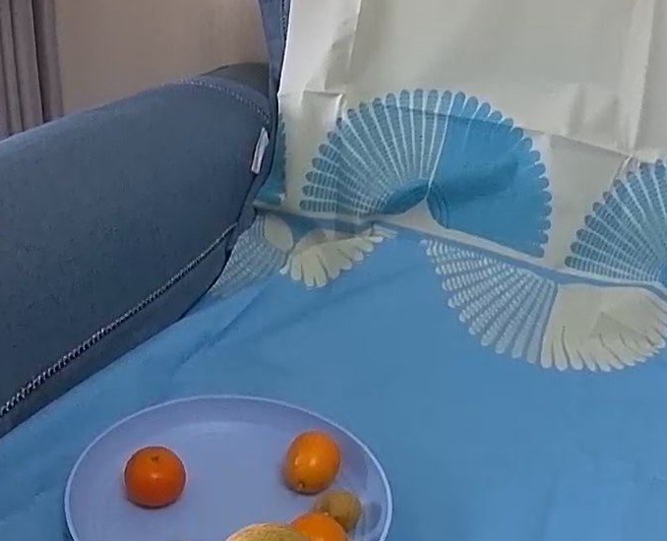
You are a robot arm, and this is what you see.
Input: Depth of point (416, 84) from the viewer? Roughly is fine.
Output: approximately 73 centimeters
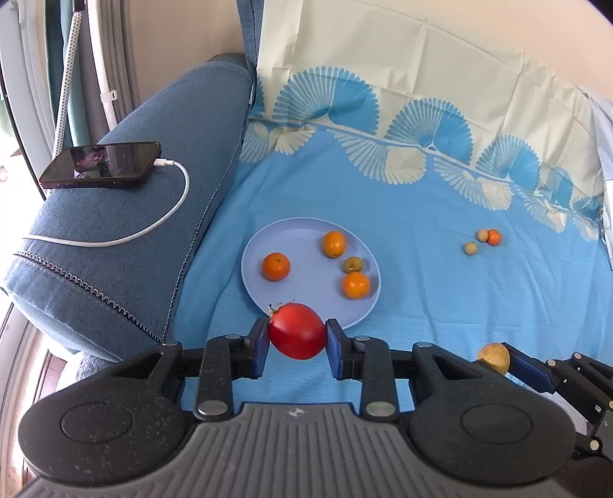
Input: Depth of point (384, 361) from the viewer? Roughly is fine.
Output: approximately 8 centimeters
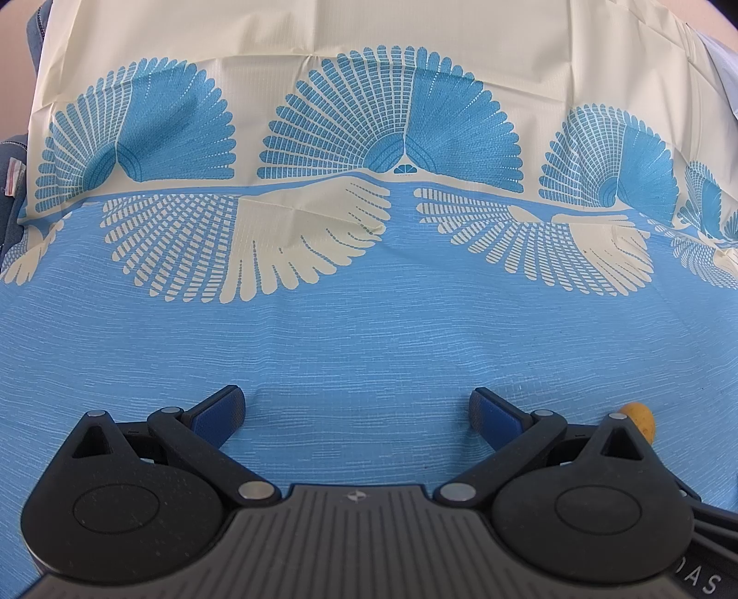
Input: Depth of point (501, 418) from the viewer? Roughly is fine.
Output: approximately 11 centimeters
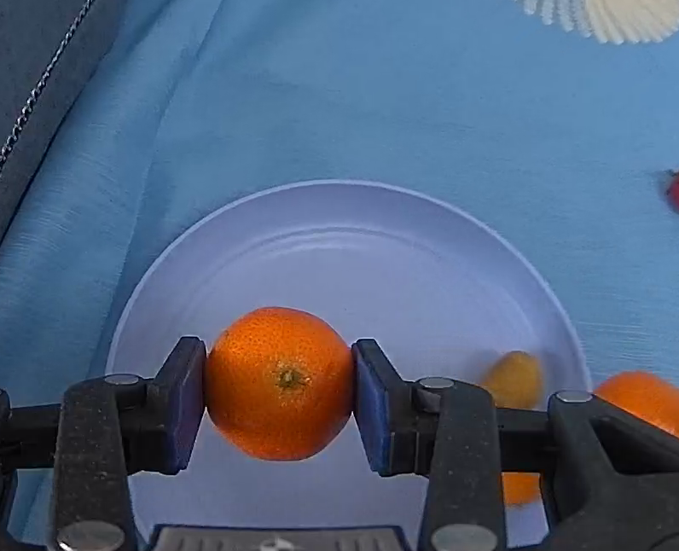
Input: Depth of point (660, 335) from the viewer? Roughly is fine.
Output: approximately 29 centimeters
